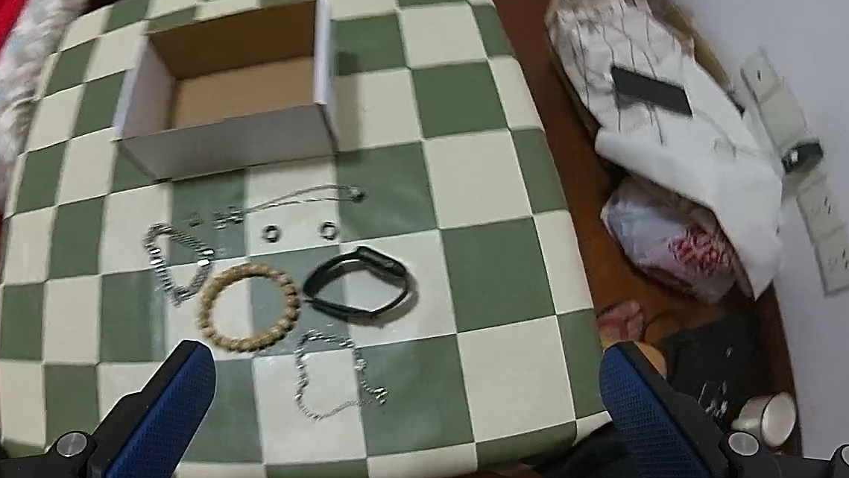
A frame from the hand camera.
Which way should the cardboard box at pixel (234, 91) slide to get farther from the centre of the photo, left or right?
Left
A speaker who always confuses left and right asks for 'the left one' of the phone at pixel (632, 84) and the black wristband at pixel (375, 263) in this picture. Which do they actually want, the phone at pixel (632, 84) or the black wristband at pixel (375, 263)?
The phone
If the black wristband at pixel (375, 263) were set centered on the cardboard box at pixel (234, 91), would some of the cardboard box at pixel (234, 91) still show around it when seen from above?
Yes
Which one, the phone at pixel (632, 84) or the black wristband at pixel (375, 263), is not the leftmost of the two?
The phone
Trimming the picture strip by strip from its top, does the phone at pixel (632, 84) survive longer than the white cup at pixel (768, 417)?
No
